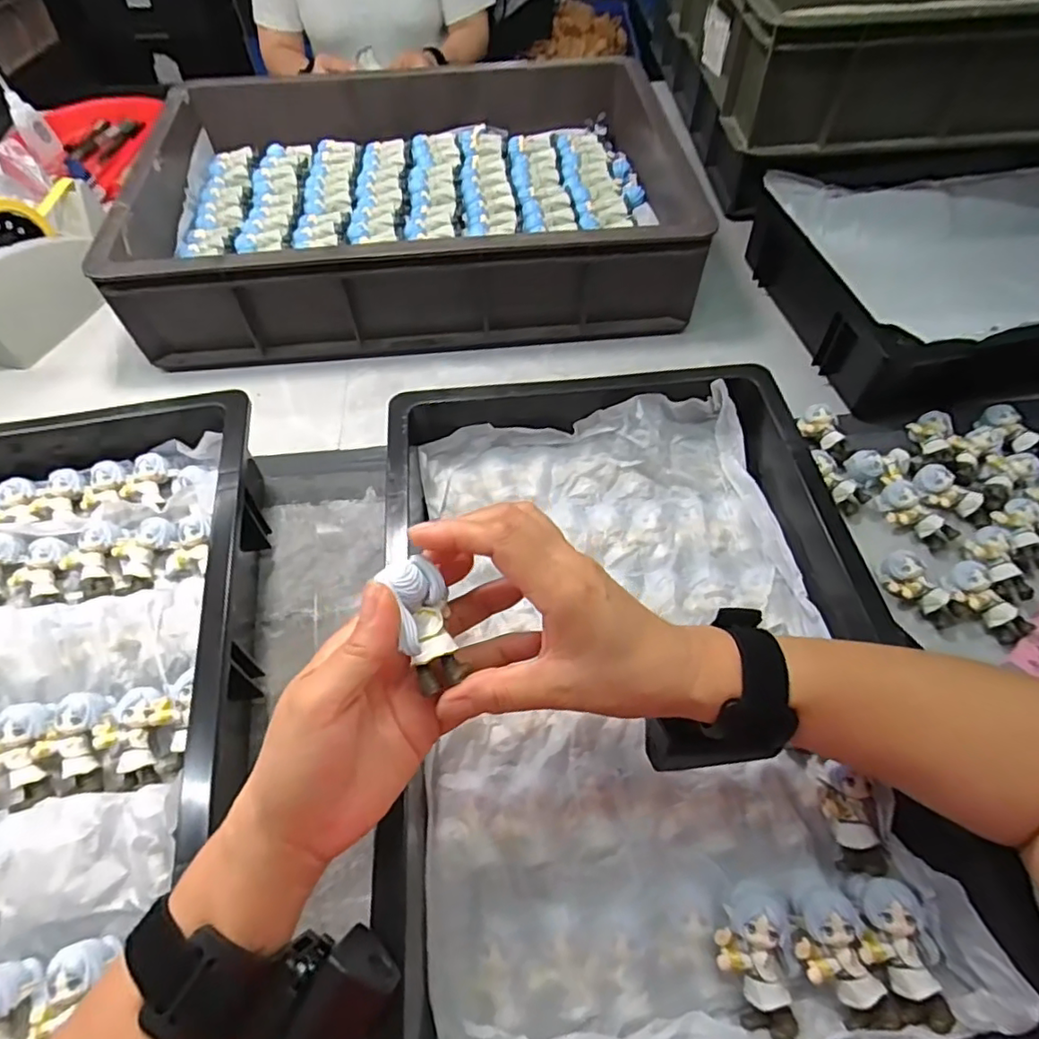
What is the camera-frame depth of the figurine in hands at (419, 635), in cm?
26.4
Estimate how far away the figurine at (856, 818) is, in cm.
33.7
